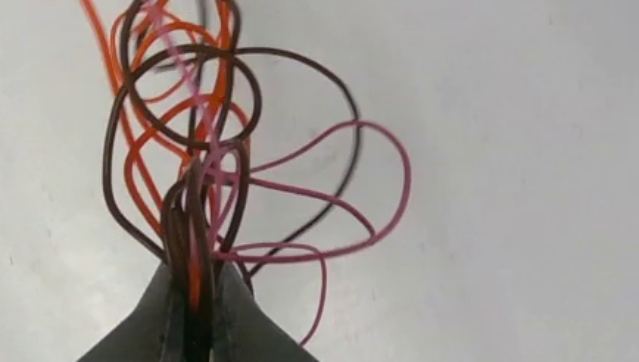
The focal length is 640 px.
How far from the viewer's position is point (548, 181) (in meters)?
0.364

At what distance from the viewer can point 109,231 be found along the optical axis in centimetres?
35.1

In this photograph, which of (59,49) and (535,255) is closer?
(59,49)

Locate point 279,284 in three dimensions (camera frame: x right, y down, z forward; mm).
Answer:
(-25, 58, 359)

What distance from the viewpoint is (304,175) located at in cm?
35.6

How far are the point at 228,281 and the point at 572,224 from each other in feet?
0.939

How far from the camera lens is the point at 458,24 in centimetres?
35.5

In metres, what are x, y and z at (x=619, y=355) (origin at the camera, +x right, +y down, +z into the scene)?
(0.158, 0.094, 0.373)

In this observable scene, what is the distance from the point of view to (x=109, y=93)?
0.345 meters

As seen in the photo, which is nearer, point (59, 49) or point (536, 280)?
point (59, 49)

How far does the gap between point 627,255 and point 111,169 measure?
0.932 ft

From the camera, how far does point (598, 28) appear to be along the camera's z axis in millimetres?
359

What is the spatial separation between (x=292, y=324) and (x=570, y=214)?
0.160 metres

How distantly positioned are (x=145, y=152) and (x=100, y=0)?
8.8cm

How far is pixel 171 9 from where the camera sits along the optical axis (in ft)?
1.127

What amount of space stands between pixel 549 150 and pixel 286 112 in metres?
0.141

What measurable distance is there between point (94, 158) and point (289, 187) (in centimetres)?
11.2

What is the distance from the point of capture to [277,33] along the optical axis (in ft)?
1.143

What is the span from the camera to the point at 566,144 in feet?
1.190

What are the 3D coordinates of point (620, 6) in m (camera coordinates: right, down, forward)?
(0.151, -0.090, 0.359)
